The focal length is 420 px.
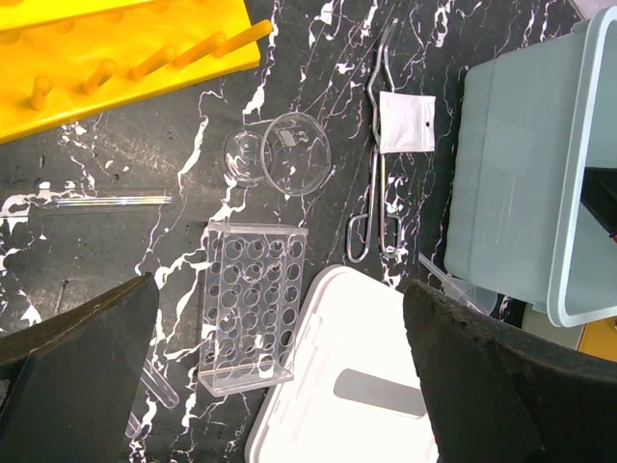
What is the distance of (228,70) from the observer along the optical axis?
1.036 ft

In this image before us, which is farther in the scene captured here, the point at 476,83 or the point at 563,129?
the point at 476,83

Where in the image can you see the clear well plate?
(254, 294)

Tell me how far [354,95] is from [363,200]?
103 millimetres

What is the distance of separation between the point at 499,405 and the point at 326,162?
32.5 centimetres

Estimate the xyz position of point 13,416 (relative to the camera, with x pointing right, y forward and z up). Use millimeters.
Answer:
(-51, 68, -32)

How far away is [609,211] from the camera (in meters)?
0.40

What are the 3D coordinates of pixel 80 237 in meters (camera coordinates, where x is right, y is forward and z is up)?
(-0.156, 0.276, -0.004)

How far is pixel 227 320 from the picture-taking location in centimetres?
34.6

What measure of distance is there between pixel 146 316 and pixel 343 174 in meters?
0.30

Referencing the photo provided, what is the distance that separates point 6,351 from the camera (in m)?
0.08

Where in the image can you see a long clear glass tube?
(28, 201)

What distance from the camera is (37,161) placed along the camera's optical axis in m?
0.26

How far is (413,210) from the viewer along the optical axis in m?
0.47

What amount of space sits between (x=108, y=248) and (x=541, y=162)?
1.273 ft

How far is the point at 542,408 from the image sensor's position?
71 mm

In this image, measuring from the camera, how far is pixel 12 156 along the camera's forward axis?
24.7 centimetres

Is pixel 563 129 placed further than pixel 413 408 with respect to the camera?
No
